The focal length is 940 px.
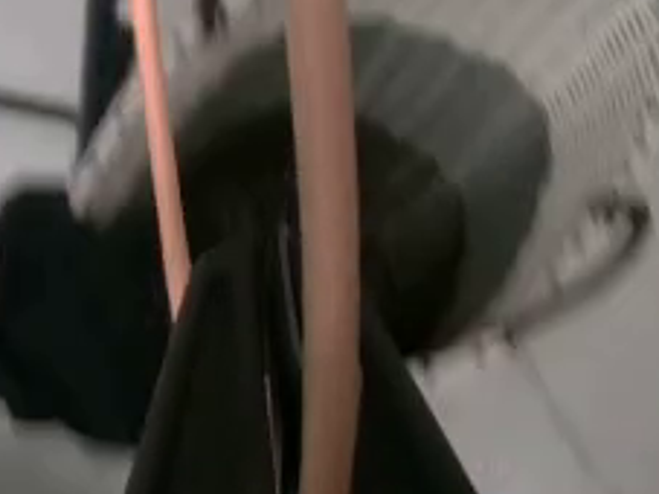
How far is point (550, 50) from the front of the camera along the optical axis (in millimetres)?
867

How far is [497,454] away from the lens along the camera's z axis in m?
1.117

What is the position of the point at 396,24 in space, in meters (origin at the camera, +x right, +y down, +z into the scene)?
(0.055, -0.198, 0.869)

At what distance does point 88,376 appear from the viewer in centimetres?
55.4

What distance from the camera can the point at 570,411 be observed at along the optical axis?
1.158 m

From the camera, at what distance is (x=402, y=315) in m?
1.034

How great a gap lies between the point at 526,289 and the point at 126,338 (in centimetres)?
31.8

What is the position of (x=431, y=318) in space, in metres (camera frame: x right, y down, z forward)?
(0.099, 0.073, 0.984)

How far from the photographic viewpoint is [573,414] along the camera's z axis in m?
1.158

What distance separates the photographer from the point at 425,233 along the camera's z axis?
41.48 inches

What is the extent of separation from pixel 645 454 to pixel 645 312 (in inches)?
6.94

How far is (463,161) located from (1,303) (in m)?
0.561

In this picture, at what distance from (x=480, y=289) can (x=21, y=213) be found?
0.449 metres

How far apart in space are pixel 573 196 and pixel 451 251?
0.753 ft

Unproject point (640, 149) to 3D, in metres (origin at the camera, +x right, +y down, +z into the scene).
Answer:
(0.221, -0.070, 0.729)

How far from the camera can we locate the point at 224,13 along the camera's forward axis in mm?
674

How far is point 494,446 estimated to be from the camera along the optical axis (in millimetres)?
1120

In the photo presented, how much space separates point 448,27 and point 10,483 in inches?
24.81
